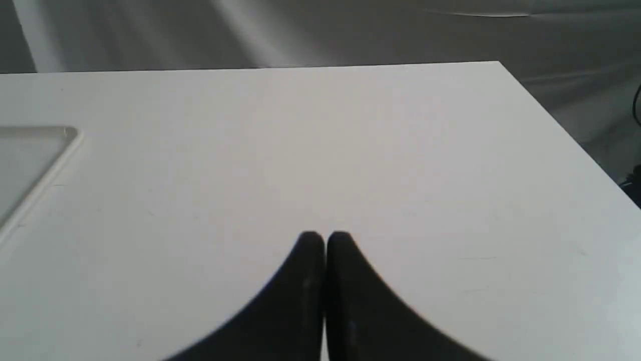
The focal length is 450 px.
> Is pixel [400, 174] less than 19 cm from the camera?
no
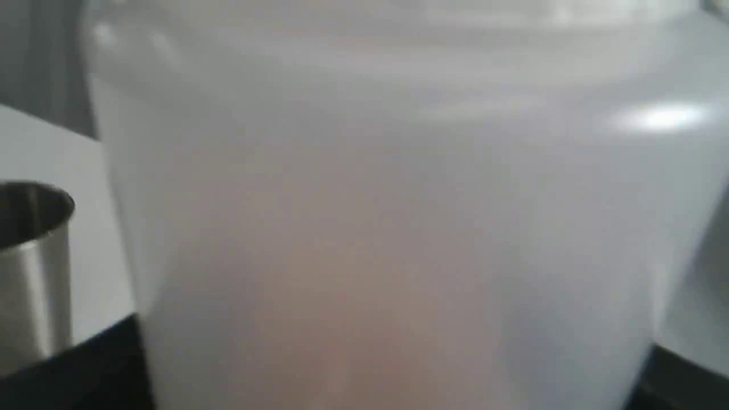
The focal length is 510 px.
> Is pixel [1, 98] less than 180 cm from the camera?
yes
